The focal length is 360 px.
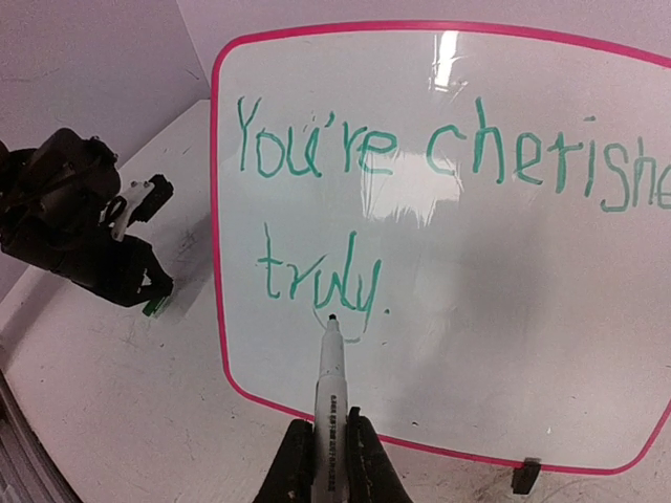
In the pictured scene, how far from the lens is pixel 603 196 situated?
0.15 metres

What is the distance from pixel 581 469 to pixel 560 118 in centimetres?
24.6

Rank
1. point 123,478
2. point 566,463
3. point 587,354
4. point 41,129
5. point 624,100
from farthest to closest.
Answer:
point 41,129 → point 123,478 → point 566,463 → point 587,354 → point 624,100

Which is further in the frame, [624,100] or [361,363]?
[361,363]

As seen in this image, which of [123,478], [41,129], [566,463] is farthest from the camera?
[41,129]

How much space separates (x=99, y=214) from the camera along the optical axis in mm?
267

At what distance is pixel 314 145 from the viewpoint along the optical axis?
0.21m

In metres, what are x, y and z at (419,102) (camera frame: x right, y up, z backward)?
(0.049, 0.078, -0.175)

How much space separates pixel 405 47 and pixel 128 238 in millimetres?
287

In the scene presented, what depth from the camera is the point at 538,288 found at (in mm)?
177

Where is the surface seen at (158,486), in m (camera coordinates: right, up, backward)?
(-0.158, -0.222, -0.264)

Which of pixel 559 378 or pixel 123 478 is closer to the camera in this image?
pixel 559 378

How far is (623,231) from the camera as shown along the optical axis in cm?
14.8

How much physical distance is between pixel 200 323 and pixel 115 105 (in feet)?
1.86

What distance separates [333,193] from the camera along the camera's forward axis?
0.21 m

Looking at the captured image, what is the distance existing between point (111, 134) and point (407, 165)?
72.2 cm

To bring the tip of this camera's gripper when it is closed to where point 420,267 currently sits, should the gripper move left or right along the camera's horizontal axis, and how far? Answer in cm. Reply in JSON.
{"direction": "right", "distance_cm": 5.1}

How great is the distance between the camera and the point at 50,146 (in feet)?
0.63

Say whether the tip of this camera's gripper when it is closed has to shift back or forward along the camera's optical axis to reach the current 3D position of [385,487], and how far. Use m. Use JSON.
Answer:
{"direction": "back", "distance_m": 0.034}

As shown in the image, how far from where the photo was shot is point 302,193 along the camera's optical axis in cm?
21.8

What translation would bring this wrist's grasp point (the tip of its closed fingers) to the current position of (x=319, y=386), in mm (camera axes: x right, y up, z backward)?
(-5, 9, -14)

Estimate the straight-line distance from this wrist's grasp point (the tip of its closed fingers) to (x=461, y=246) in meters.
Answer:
0.13

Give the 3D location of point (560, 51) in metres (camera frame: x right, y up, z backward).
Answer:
(0.118, 0.101, -0.138)

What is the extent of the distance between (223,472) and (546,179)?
32.8cm

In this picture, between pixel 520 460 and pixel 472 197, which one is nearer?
pixel 472 197

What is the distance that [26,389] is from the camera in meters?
0.35

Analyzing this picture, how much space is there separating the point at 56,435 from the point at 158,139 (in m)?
0.61
